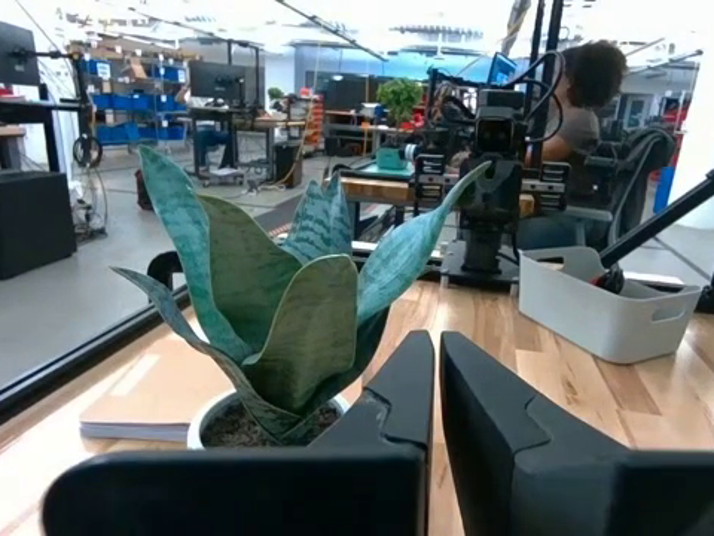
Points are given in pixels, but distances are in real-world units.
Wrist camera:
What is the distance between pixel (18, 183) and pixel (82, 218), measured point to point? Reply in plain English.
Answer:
roughly 0.92 m
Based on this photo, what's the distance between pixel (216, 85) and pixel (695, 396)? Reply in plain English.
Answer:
Around 5.37 m.
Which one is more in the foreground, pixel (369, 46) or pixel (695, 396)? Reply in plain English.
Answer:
Pixel (695, 396) is closer to the camera.
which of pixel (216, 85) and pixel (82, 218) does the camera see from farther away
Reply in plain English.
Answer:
Farther: pixel (216, 85)
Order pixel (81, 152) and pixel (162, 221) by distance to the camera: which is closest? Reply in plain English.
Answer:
pixel (162, 221)
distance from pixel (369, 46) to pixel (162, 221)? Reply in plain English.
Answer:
approx 4.94 m
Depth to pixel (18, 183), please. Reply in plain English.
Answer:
Around 3.08 m.
